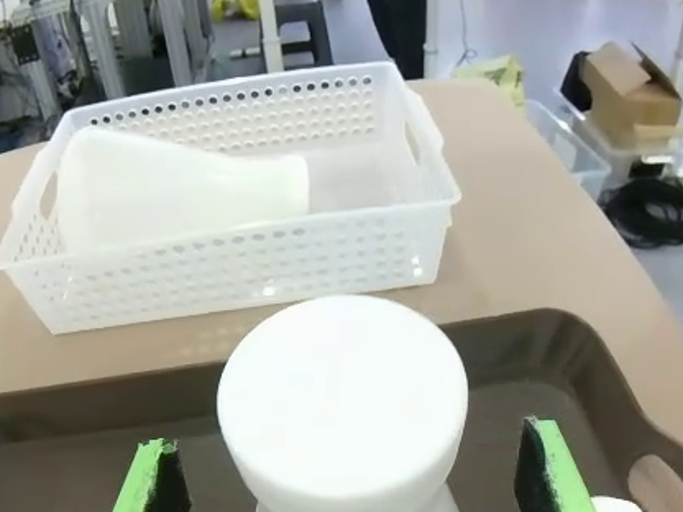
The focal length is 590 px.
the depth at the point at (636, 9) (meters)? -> About 3.587 m from the camera.
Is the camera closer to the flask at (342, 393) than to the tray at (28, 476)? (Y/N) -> Y
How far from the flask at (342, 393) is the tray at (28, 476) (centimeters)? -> Just about 26.7 cm.
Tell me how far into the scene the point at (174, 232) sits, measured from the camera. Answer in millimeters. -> 407 mm from the camera.
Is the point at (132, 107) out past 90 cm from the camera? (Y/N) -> N
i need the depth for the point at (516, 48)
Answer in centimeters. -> I'd say 290.7 cm.
